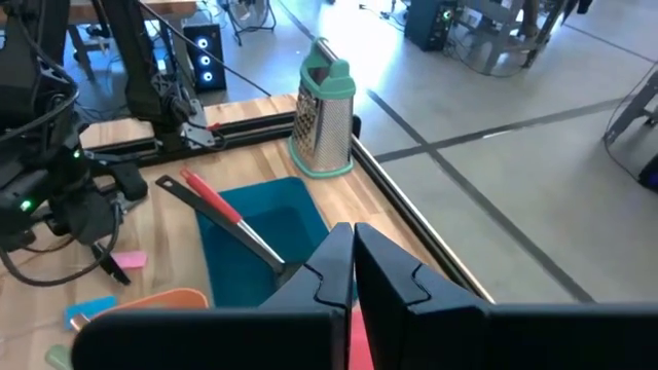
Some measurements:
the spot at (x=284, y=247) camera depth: 0.569 m
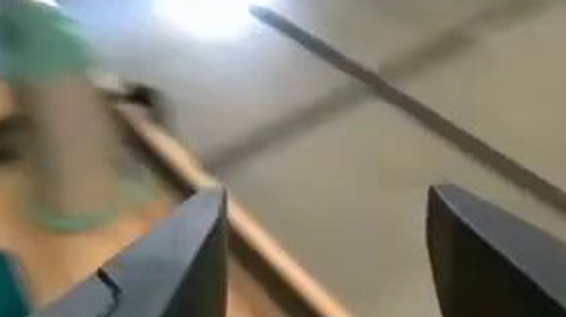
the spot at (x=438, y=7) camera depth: 2.724 m
